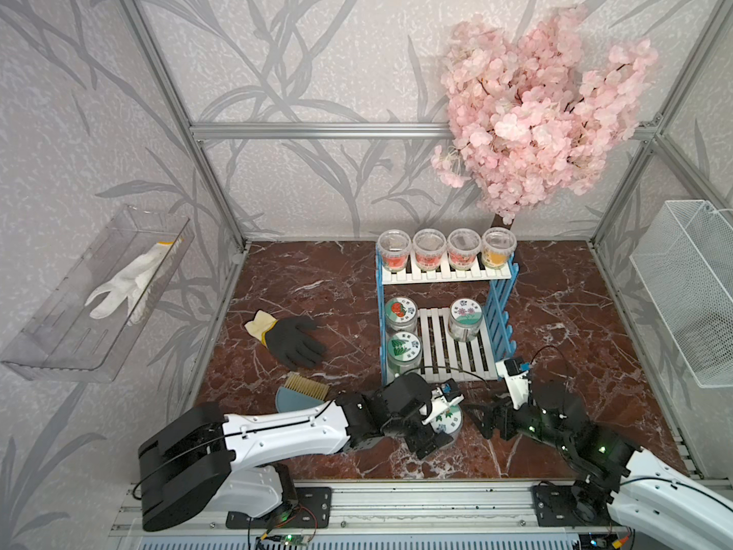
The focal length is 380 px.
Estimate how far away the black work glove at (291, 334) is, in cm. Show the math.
True size ~ 13.2 cm
Opposite edges: (274, 352), (308, 316)
Size in the image = sqrt((308 - 274)**2 + (352 - 316)**2) = 50 px
Depth = focal length * true size / size in the image = 380 * 13.2 / 50 = 100.3 cm
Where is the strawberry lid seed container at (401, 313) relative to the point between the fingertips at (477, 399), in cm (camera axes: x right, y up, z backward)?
-16.1, 16.7, -13.8
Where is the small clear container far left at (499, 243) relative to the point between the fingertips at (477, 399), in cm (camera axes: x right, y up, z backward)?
3.8, 32.6, 3.1
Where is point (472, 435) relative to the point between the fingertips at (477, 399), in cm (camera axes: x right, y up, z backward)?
-0.1, -9.9, -4.9
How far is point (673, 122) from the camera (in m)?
0.93
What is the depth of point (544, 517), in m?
0.74
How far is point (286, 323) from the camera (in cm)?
102.4
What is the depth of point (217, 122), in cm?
95.6
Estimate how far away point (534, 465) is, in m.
0.81
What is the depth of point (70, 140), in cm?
64.5
